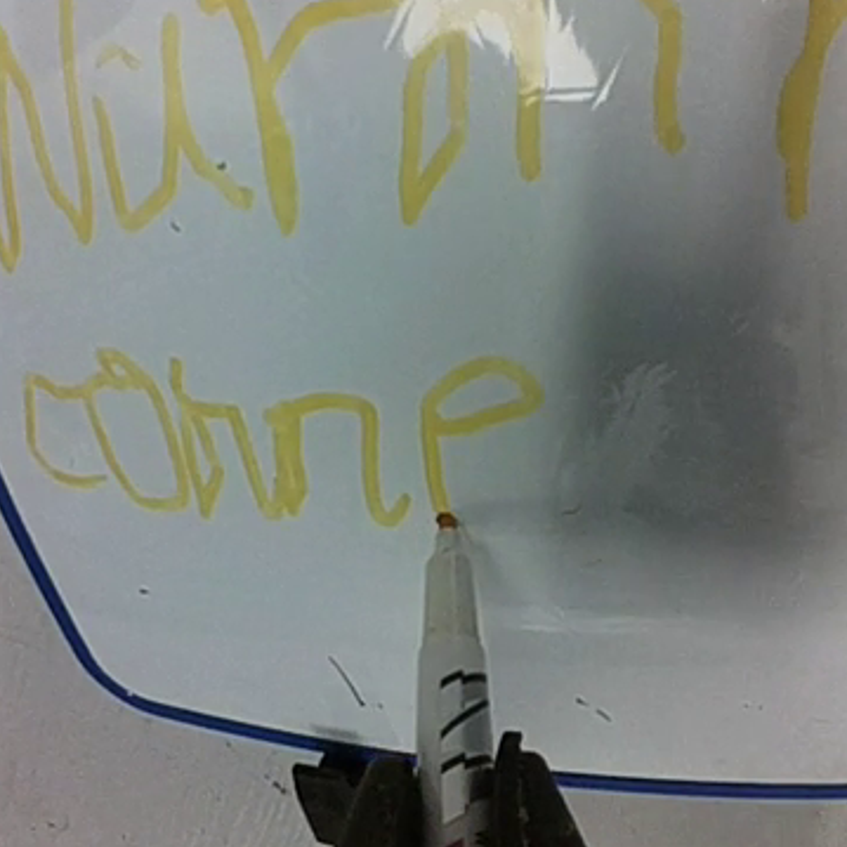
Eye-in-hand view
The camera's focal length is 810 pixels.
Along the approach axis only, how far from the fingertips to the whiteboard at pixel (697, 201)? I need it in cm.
Approximately 4.6 cm

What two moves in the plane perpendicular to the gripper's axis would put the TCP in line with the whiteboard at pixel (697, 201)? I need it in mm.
Right: 32 mm, then up: 62 mm

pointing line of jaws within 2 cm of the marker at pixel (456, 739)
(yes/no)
Yes

